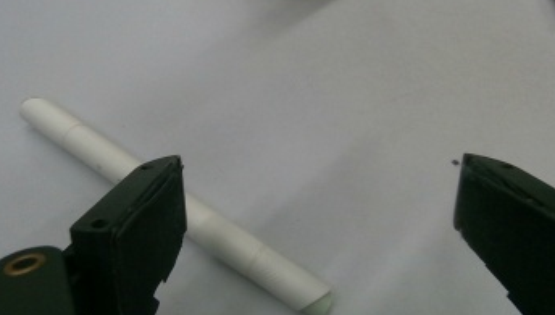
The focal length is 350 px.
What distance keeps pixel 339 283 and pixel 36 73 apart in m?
0.17

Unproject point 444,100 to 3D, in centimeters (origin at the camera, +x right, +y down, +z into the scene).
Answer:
(8.4, -2.8, 17.3)

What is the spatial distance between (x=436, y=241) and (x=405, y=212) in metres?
0.02

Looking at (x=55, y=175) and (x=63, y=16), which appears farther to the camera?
(x=63, y=16)

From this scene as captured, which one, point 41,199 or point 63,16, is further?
point 63,16

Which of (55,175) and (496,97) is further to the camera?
(496,97)

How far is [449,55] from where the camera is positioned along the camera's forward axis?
190 mm

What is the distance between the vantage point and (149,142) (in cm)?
15.2

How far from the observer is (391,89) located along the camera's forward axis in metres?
0.17

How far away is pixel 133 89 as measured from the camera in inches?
6.55

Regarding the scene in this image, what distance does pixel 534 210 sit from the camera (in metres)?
0.07

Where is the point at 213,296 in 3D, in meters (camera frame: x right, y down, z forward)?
(-0.022, 0.049, 0.123)

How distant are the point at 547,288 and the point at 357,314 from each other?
6.7 centimetres

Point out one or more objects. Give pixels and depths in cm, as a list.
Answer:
- pen [215, 238]: 12.3 cm

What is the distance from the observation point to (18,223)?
13.2 cm

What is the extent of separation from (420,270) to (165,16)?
177 mm

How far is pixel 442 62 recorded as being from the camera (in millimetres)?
186

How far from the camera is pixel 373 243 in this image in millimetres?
136
